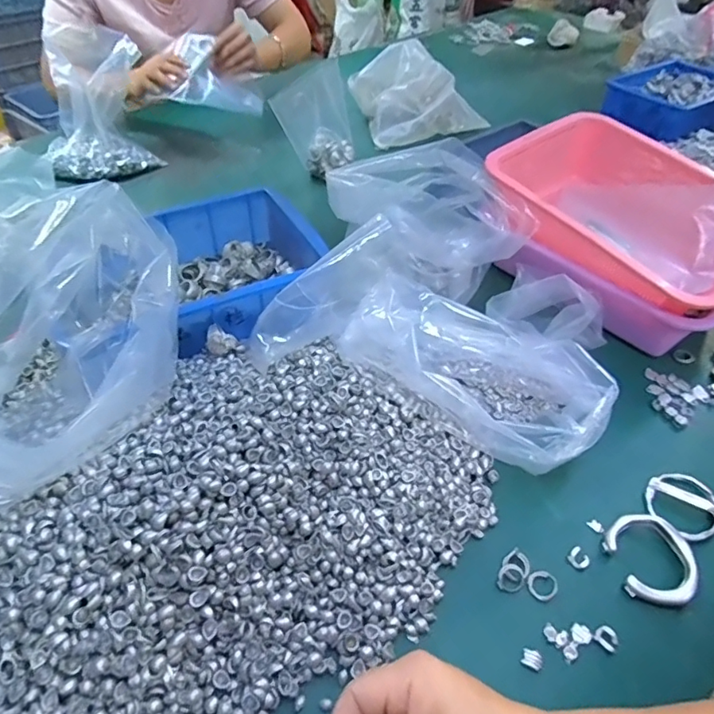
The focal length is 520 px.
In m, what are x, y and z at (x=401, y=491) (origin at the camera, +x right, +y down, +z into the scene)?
(0.038, 0.114, 0.435)

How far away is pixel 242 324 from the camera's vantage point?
57.2 cm

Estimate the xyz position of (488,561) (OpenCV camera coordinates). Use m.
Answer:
(0.108, 0.168, 0.423)

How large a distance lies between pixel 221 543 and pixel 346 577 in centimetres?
10.0

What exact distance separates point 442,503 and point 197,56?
823 millimetres

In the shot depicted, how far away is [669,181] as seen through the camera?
0.646 m

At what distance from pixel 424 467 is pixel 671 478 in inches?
9.03

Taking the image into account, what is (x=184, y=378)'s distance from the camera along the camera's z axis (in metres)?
0.495

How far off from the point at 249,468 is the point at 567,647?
273 mm

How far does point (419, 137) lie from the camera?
98.6 cm

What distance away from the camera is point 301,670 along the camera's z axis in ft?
1.204

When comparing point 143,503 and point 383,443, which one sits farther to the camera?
point 383,443

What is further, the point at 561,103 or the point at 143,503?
the point at 561,103

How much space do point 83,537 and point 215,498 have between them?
90mm

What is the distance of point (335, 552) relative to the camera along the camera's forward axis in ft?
1.327

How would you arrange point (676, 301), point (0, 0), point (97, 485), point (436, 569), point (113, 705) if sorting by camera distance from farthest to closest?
point (0, 0) > point (676, 301) > point (436, 569) > point (97, 485) > point (113, 705)

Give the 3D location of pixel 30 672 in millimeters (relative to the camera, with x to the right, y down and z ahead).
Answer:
(-208, 201, 329)

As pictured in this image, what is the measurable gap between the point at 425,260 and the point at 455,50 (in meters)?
1.082

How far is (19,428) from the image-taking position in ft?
1.494

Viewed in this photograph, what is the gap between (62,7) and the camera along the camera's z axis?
935mm

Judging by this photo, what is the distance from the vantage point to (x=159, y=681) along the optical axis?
0.340m

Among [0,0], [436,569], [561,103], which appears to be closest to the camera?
[436,569]

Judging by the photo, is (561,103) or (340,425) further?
(561,103)
